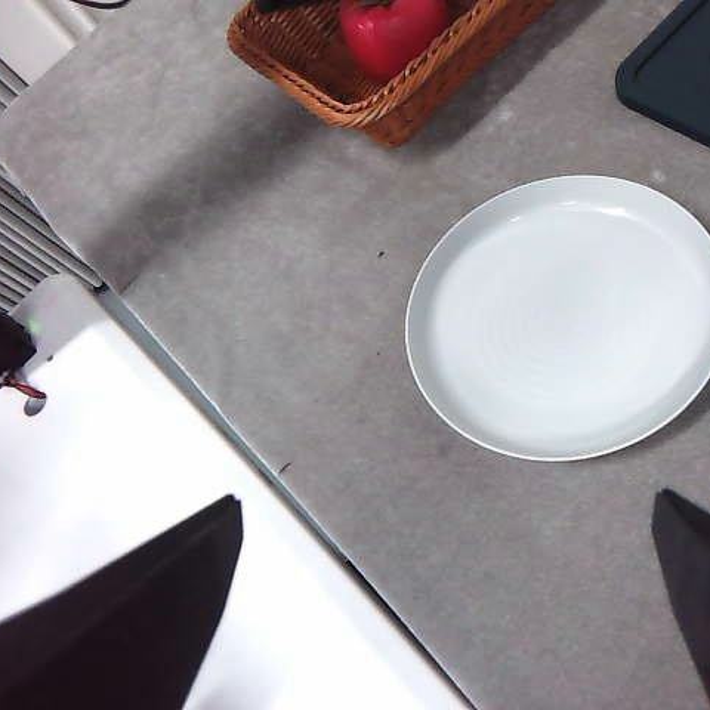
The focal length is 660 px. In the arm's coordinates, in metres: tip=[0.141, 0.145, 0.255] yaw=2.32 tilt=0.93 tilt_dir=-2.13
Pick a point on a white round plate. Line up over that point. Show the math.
White round plate: at (570, 311)
Where the gripper would land: (607, 650)
Gap right in the image: about 0.000 m
Gap up in the image: about 0.183 m
Image right, in the arm's axes = (cos(yaw), sin(yaw)) = (cos(2.32), sin(2.32)) = (-0.681, 0.732)
Image up, in the arm's axes = (-sin(yaw), cos(yaw)) = (-0.732, -0.681)
Move = gap right * image right + gap up * image up = 0.000 * (-0.681, 0.732) + 0.183 * (-0.732, -0.681) = (-0.134, -0.125) m
New position = tip + move = (0.141, 0.145) + (-0.134, -0.125) = (0.007, 0.020) m
Distance to move = sqrt((-0.134)^2 + (-0.125)^2) = 0.183 m
Lined up before moving (within 0.02 m)? 0.183 >= 0.02, so no
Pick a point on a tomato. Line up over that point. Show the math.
Tomato: at (385, 33)
Where the gripper would land: (607, 650)
Gap right in the image: about -0.104 m
Gap up in the image: about 0.400 m
Image right, in the arm's axes = (cos(yaw), sin(yaw)) = (cos(2.32), sin(2.32)) = (-0.681, 0.732)
Image up, in the arm's axes = (-sin(yaw), cos(yaw)) = (-0.732, -0.681)
Move = gap right * image right + gap up * image up = -0.104 * (-0.681, 0.732) + 0.400 * (-0.732, -0.681) = (-0.222, -0.349) m
New position = tip + move = (0.141, 0.145) + (-0.222, -0.349) = (-0.081, -0.204) m
Distance to move = sqrt((-0.222)^2 + (-0.349)^2) = 0.414 m
Lined up before moving (within 0.02 m)? 0.414 >= 0.02, so no
